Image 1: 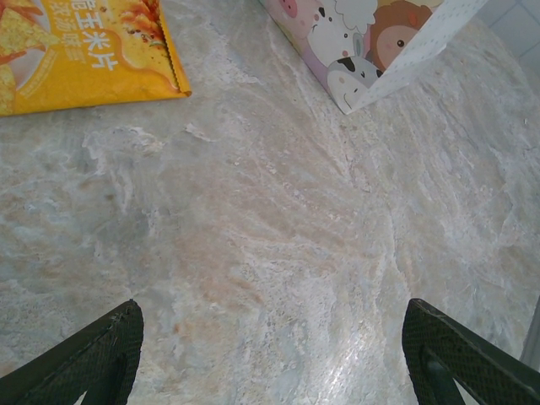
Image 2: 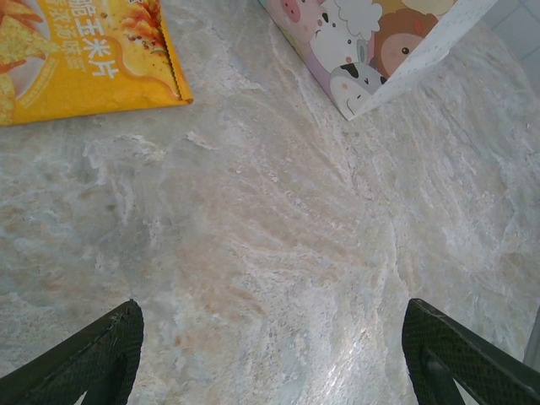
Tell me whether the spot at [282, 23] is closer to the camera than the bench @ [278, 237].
no
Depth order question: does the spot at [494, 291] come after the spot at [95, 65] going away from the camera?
yes
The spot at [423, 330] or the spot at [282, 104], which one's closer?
the spot at [423, 330]
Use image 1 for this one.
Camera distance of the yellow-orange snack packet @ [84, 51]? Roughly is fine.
223 mm
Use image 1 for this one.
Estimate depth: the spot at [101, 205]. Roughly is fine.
210 mm
